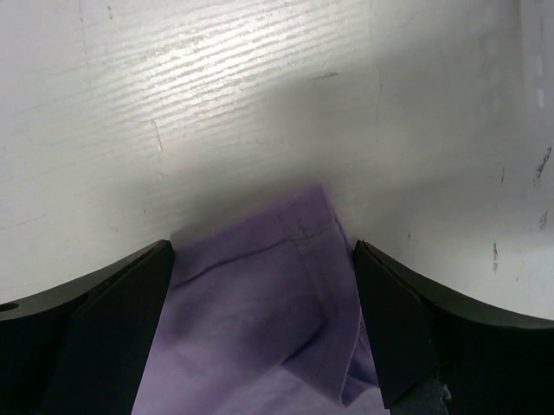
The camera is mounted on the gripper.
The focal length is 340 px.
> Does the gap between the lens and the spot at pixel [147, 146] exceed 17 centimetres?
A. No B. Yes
A
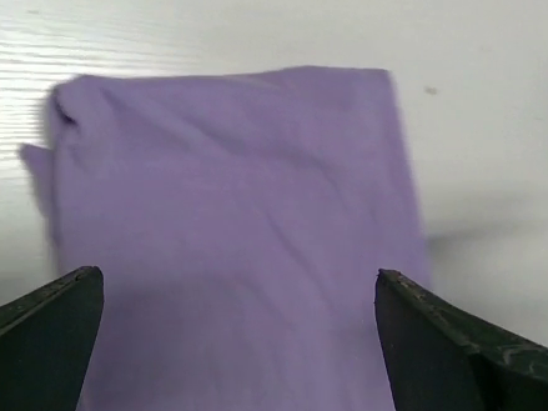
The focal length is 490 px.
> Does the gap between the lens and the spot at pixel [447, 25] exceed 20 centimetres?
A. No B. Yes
B
